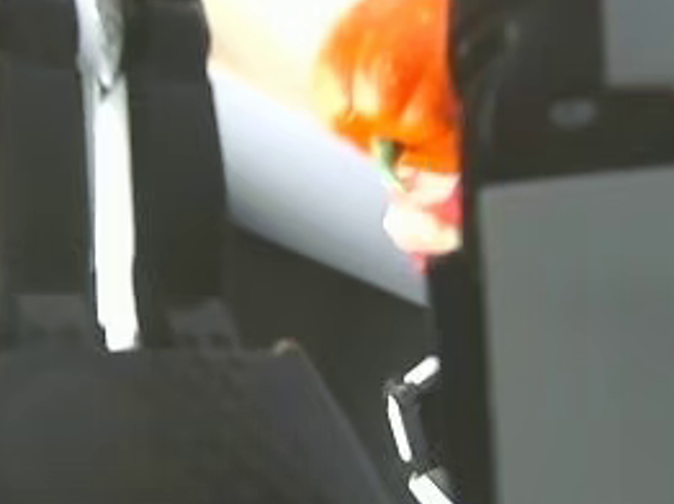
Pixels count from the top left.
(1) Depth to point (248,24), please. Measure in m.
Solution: 0.348 metres
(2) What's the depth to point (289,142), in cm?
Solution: 51.0 centimetres
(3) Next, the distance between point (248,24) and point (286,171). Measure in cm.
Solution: 23.0 centimetres
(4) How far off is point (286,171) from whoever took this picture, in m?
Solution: 0.574 metres
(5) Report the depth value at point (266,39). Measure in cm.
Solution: 35.3 centimetres
